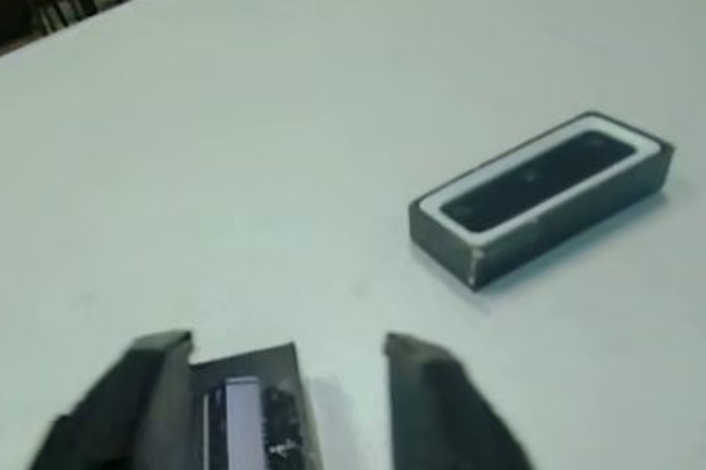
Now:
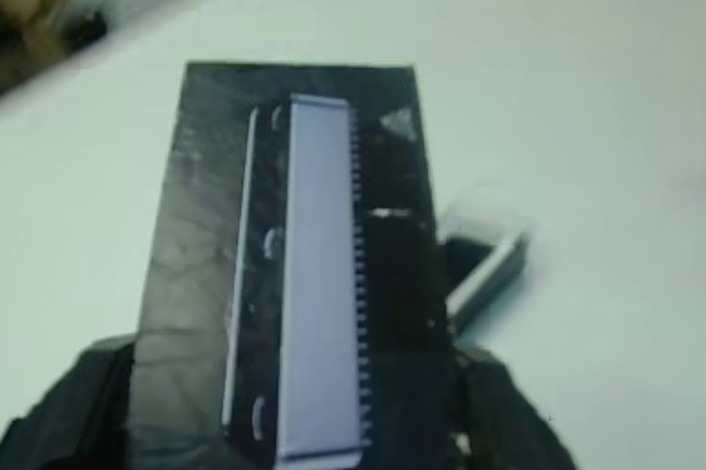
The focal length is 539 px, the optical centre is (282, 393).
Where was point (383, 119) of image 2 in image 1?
moved
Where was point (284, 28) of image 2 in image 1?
out of view
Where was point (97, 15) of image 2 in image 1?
out of view
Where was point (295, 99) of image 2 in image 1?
moved
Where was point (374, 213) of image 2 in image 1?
moved
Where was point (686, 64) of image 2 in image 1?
out of view
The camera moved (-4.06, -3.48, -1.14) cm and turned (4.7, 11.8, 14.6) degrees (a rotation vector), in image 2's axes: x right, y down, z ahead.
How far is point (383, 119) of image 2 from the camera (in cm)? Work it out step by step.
In image 1: it moved, so can't triangulate
Depth ~ 11.3 cm
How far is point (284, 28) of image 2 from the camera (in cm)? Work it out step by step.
In image 1: out of view, so can't triangulate
Depth ~ 51.6 cm
